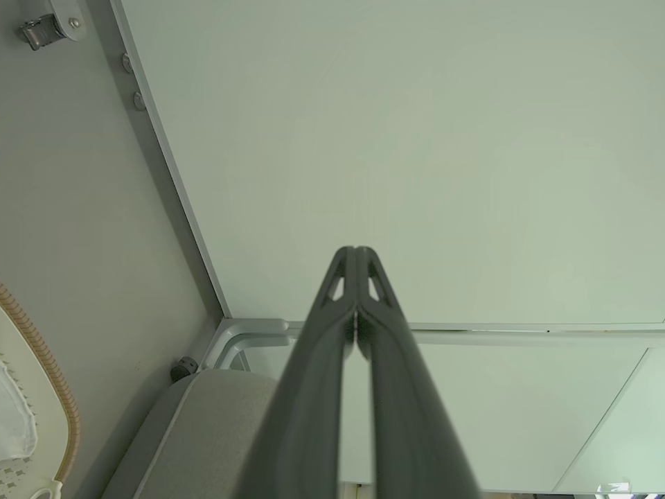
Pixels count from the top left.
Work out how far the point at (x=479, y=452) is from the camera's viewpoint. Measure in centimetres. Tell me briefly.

Its depth is about 119.1 cm.

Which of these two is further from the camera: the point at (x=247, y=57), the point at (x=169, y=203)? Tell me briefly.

It's the point at (x=169, y=203).

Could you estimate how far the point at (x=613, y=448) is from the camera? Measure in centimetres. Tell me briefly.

That's 108.0 cm.

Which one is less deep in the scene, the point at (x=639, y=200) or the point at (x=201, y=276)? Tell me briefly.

The point at (x=639, y=200).

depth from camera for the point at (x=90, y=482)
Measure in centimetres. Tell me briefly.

Approximately 59.1 cm.

